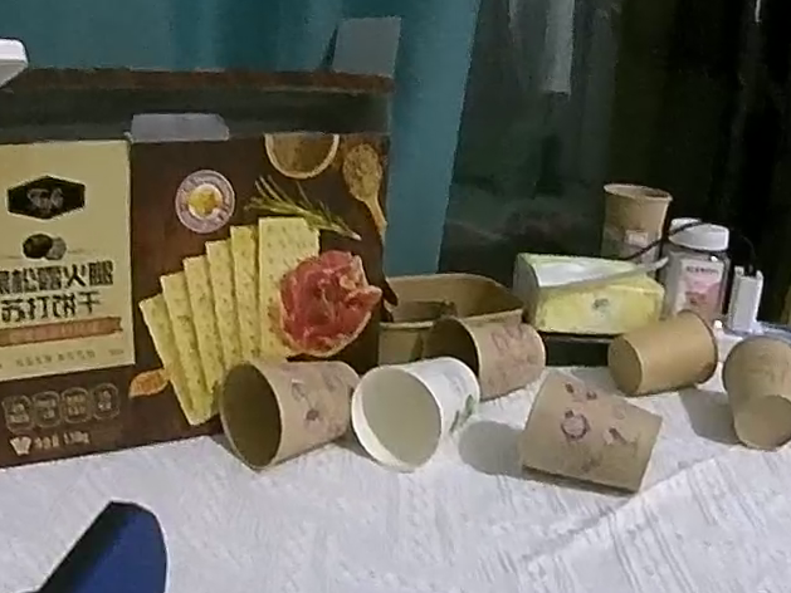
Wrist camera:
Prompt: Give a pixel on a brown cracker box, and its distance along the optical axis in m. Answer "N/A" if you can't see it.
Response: (170, 283), 0.490 m

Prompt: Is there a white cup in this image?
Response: yes

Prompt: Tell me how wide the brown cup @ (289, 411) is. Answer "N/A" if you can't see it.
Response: 0.065 m wide.

